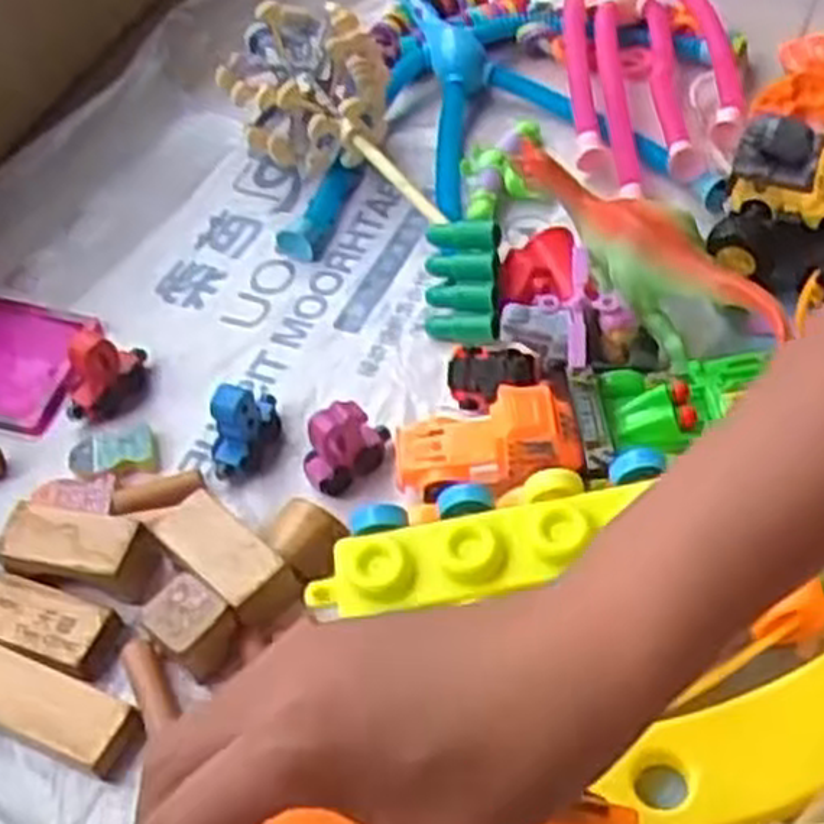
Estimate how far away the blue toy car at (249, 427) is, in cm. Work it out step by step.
Opposite edges: (237, 383), (237, 481)
Real size ≈ 4.7 cm
Apparent size = 481 - 383 = 98 px
Focal length ≈ 1150 px
Depth = focal length · real size / apparent size = 1150 · 4.7 / 98 = 55.2 cm
